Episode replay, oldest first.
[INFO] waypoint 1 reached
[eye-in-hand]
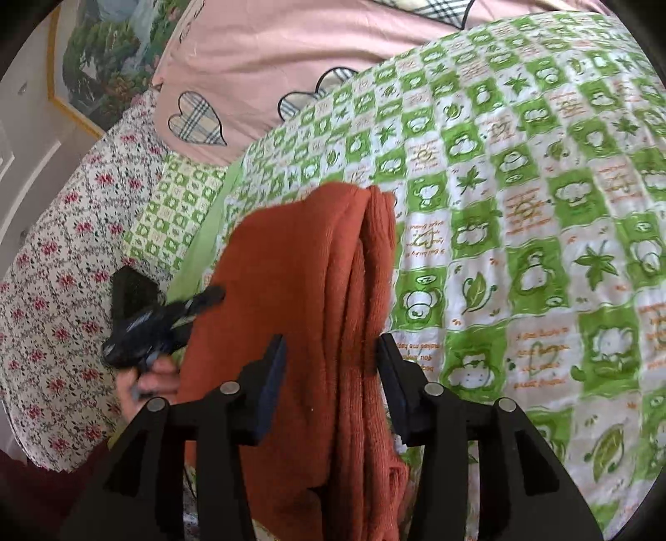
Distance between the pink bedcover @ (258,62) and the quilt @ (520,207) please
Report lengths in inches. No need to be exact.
The distance is about 19 in.

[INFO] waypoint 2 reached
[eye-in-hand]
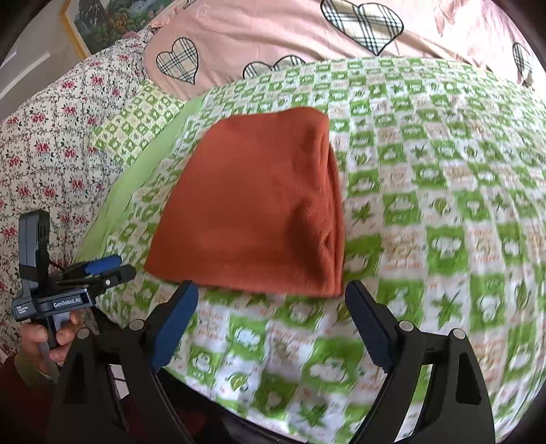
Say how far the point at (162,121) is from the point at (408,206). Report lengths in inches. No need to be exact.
Just about 31 in.

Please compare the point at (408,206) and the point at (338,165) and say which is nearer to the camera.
The point at (408,206) is in front.

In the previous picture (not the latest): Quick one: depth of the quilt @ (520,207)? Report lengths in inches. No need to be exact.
Roughly 5 in from the viewpoint.

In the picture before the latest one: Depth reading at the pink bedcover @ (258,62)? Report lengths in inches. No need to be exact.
The pink bedcover @ (258,62) sits about 13 in away.

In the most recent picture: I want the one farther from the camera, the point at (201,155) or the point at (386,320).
I think the point at (201,155).

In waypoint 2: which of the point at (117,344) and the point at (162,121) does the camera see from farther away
That would be the point at (162,121).

